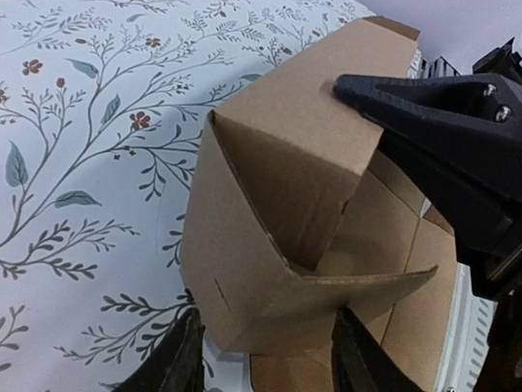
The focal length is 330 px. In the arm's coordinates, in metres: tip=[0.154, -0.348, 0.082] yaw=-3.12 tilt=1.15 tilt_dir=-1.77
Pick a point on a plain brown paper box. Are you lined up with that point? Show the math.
Plain brown paper box: pixel (269, 273)
Where the gripper would land if lowered vertically: (255, 329)
Error right in the image ≈ -0.008 m, after correcting for the viewing angle (in raw pixels, the point is right of the landing spot)
Error up in the image ≈ 0.011 m
Image right, in the arm's axes = (cos(yaw), sin(yaw)) = (cos(-3.12), sin(-3.12)) = (-1.000, -0.022)
Image up, in the arm's axes = (-sin(yaw), cos(yaw)) = (0.022, -1.000)
Move = error right × image right + error up × image up = -0.008 × (-1.000, -0.022) + 0.011 × (0.022, -1.000) = (0.008, -0.011) m
Goal = tip + move = (0.154, -0.348) + (0.008, -0.011) = (0.162, -0.359) m
Length of the move = √(0.008² + (-0.011)²) = 0.014 m
Lined up (within 0.02 m)? 0.014 < 0.02, so yes
